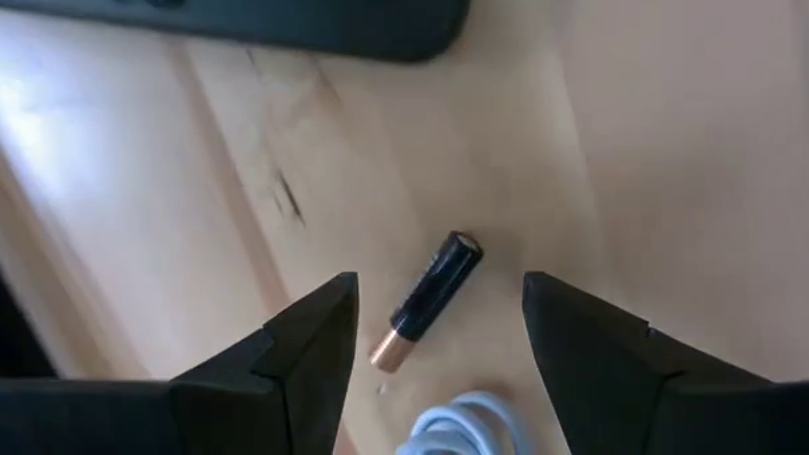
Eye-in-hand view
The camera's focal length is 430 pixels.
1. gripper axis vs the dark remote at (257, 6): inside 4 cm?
no
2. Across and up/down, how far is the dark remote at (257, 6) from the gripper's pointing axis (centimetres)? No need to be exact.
left by 4 and up by 7
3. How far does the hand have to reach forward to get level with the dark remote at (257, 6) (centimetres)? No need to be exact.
1
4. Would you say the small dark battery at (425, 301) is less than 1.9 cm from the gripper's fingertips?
yes
